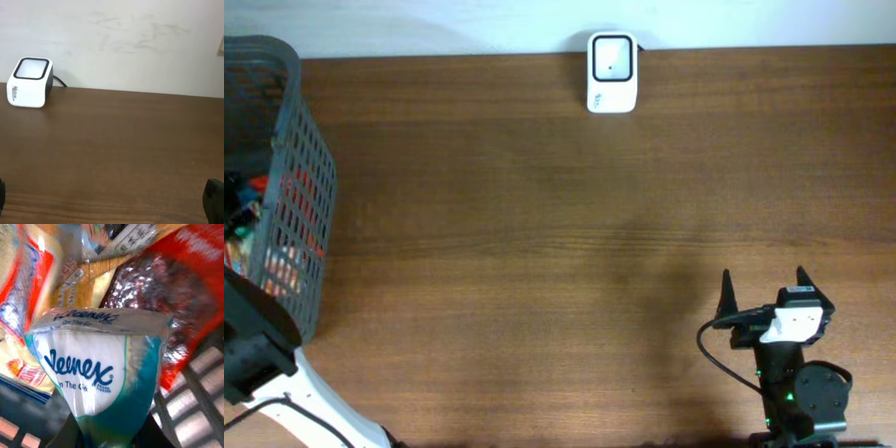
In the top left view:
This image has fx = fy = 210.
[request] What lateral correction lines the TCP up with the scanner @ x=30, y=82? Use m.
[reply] 0.170 m left, more or less.
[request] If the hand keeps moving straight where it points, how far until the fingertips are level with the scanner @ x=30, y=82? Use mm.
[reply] Still 390 mm.
